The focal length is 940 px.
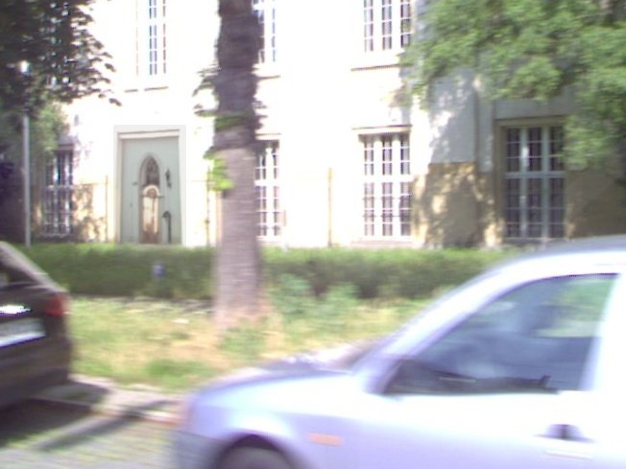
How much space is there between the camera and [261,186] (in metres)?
9.07

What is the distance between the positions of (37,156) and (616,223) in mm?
16891

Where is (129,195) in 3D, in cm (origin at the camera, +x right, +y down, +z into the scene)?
(-631, -131, 3223)

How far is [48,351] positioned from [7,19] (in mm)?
7668

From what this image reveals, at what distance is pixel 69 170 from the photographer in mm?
33974

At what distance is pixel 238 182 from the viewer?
889 centimetres

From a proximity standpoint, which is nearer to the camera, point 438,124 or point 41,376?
point 41,376

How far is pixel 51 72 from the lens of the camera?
42.8 feet

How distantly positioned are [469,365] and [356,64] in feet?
79.4

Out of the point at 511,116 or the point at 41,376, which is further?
the point at 511,116

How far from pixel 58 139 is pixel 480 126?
52.6 feet

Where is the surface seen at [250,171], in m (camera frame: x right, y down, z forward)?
(-0.60, -0.58, 8.95)

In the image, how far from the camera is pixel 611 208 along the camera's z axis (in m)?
23.7

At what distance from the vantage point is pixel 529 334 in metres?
4.73

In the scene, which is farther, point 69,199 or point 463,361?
point 69,199

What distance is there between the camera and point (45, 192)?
113 ft

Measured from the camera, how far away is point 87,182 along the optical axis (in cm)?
3274

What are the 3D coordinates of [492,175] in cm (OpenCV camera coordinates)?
(481, -154, 2540)

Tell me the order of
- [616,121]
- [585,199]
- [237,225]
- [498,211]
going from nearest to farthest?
[237,225]
[616,121]
[585,199]
[498,211]

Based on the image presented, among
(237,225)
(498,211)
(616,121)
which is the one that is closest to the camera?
(237,225)

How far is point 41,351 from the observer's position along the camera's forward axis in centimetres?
632

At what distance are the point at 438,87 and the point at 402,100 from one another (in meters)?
1.23

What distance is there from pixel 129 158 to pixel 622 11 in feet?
58.5
